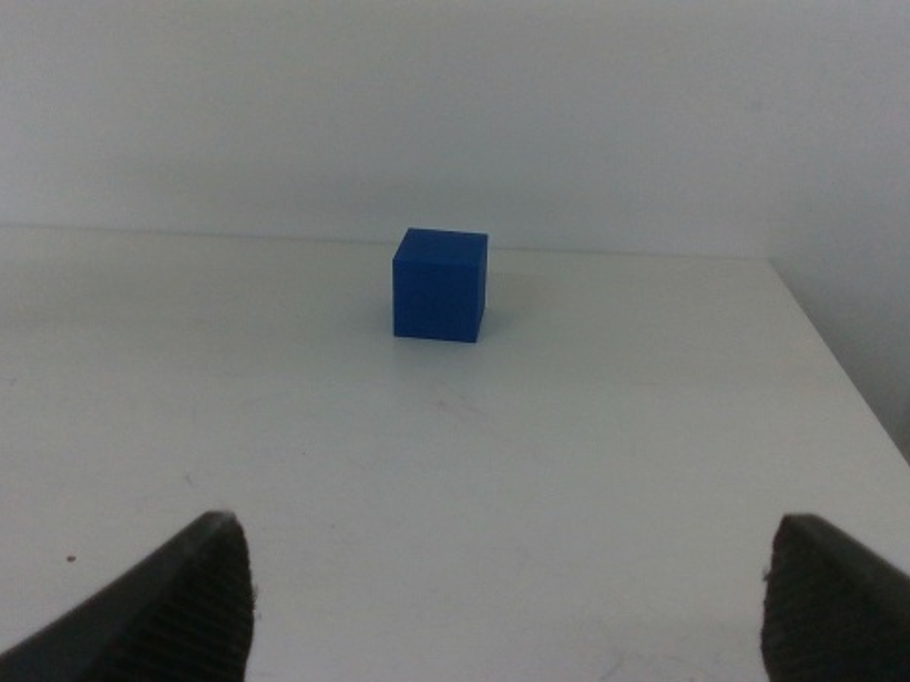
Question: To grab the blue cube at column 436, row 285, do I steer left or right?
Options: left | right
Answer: left

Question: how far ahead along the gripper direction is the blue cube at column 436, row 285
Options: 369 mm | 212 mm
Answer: 369 mm

